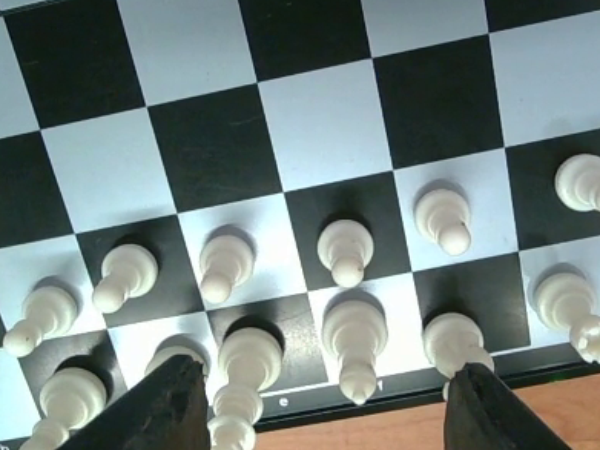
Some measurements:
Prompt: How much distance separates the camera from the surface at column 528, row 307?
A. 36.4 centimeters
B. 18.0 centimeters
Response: B. 18.0 centimeters

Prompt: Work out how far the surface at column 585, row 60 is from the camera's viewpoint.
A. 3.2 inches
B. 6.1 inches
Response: B. 6.1 inches

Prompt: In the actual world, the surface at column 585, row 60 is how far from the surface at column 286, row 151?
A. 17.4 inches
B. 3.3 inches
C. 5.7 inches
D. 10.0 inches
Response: B. 3.3 inches

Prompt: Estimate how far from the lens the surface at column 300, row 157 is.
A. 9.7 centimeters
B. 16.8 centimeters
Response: B. 16.8 centimeters

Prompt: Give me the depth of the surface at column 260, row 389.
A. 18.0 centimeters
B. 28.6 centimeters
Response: A. 18.0 centimeters

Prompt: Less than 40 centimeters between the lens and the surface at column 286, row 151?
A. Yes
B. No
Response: A. Yes

